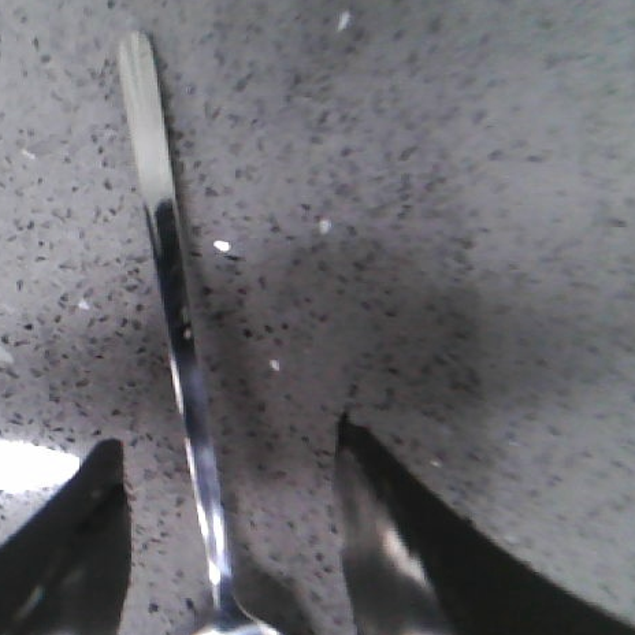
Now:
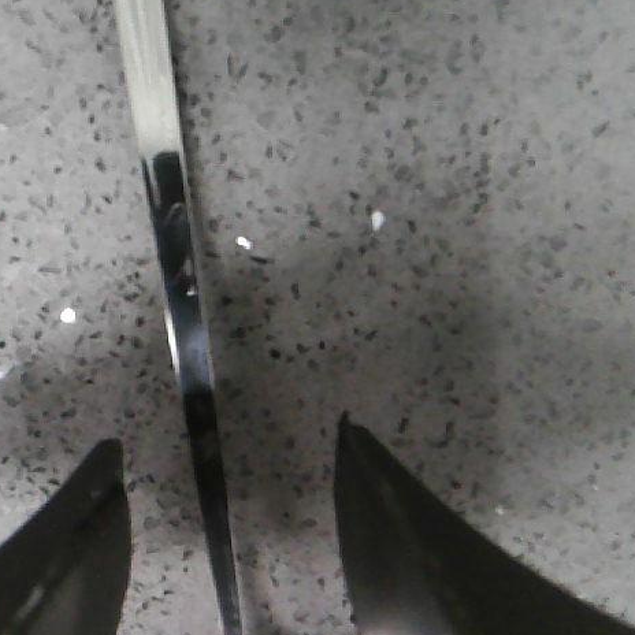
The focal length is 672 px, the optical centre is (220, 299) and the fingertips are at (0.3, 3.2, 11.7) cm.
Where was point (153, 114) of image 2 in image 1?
[150, 157]
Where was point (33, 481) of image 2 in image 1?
[53, 438]
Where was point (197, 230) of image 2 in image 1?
[184, 235]
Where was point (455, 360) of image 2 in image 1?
[392, 338]
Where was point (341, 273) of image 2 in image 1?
[298, 267]
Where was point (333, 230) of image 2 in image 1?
[290, 234]
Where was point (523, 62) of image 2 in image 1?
[430, 104]
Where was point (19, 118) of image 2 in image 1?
[45, 150]
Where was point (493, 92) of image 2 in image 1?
[409, 127]
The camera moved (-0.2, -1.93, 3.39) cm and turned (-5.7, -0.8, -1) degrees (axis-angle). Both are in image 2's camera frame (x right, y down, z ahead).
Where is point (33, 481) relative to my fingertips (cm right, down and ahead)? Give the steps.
Same point in image 1: (53, 438)
Lens distortion: small
Corrected for the turn = (53, 438) rotated by (5.7, 0.8, 1) degrees = (64, 366)
Disparity in y = 366 - 481 = -115 px
Pixels from centre = 366 - 299 = 67 px
Depth = (focal length * move down - pixels from centre * move ahead) / disparity = (672 * (-1.93) - 67 * 3.39) / (-115) = (-1296.96 - 227.13) / (-115) = -1524.09 / (-115) = 13.3 cm
Right of the camera = (x - centre x) * depth / focal length = (33 - 220) * 13.3 / 672 = -3.7 cm
Down from the camera = (y - centre y) * depth / focal length = (481 - 299) * 13.3 / 672 = 3.6 cm
From the fingertips = (right, down, depth) - fingertips = (-3.7, 3.6, 13.3) - (0.3, 3.2, 11.7) = (-4.0, 0.4, 1.6) cm
Between the fingers? maybe
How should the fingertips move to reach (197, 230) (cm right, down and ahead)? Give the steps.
Same point in image 1: (184, 235)
Lens distortion: small
Corrected for the turn = (184, 235) rotated by (5.7, 0.8, 1) degrees = (195, 166)
Disparity in y = 166 - 230 = -64 px
Pixels from centre = 166 - 299 = -133 px
Depth = (focal length * move down - pixels from centre * move ahead) / disparity = (672 * (-1.93) - (-133) * 3.39) / (-64) = (-1296.96 - (-450.87)) / (-64) = -846.09 / (-64) = 13.2 cm
Right of the camera = (x - centre x) * depth / focal length = (197 - 220) * 13.2 / 672 = -0.5 cm
Down from the camera = (y - centre y) * depth / focal length = (230 - 299) * 13.2 / 672 = -1.4 cm
From the fingertips = (right, down, depth) - fingertips = (-0.5, -1.4, 13.2) - (0.3, 3.2, 11.7) = (-0.8, -4.6, 1.5) cm
Between the fingers? no
